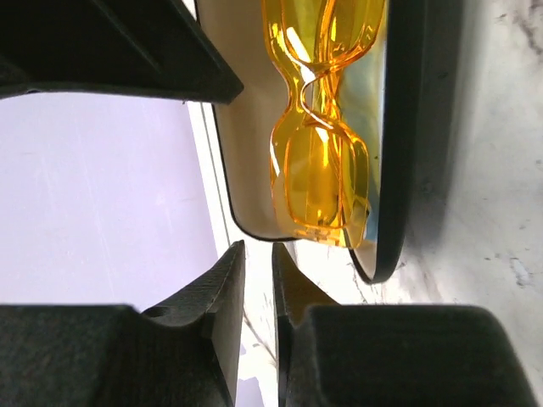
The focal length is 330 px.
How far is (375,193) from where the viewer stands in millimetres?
120

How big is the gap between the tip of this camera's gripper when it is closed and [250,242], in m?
0.34

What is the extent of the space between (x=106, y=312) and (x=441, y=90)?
12.7cm

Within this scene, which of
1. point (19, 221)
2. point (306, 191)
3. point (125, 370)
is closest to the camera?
point (125, 370)

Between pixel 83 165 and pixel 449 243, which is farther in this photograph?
pixel 83 165

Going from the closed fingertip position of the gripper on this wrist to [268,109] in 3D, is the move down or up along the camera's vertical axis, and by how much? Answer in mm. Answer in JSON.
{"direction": "up", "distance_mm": 65}

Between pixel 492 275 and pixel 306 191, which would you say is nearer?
pixel 492 275

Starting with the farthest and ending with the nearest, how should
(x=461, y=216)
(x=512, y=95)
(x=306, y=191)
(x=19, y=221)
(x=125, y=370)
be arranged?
(x=19, y=221), (x=306, y=191), (x=461, y=216), (x=512, y=95), (x=125, y=370)

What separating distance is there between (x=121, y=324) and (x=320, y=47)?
0.383 feet

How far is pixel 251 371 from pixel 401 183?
0.44m

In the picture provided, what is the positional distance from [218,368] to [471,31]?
4.83 inches

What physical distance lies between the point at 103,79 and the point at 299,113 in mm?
78

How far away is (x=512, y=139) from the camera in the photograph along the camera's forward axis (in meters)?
0.10

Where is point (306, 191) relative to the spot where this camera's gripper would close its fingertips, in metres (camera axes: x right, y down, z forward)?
(0.022, -0.026, 0.007)

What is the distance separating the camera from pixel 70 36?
0.381ft

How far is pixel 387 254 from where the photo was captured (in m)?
0.13

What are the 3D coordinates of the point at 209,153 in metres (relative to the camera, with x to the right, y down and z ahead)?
(-0.128, -0.108, 0.659)

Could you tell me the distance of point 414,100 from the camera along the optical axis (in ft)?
0.35

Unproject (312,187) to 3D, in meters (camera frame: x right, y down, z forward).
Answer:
(0.018, -0.009, 0.154)

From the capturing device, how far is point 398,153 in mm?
109

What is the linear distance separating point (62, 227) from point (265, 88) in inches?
23.78

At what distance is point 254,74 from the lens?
0.498 ft

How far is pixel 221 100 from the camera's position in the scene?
153 millimetres

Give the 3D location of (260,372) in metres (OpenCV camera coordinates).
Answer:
(-0.019, 0.233, 0.466)

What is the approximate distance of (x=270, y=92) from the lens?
0.506 ft

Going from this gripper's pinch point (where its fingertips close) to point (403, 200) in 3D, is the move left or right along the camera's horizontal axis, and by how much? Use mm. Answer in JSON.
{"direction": "right", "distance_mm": 52}

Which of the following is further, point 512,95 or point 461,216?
point 461,216
